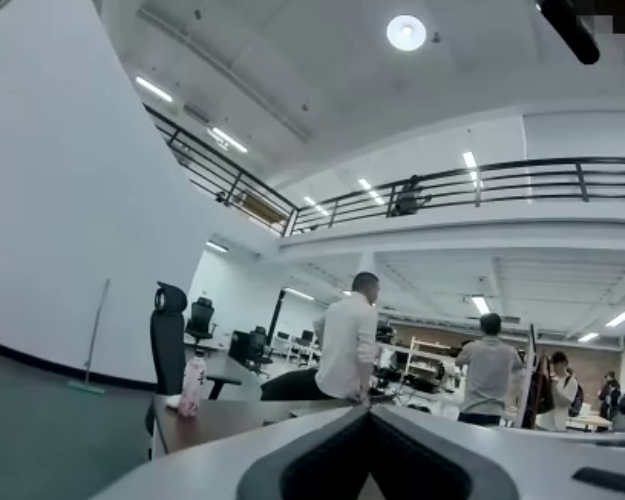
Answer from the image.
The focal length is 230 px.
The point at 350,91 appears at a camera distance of 4.65 metres.
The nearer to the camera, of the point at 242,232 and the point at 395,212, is the point at 395,212.
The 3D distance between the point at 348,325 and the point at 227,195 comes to 3.98 metres.
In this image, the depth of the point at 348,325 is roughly 1.39 metres.
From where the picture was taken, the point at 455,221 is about 2.27 metres away.
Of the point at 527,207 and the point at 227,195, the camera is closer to the point at 527,207.
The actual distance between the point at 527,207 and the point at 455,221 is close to 0.79 metres.
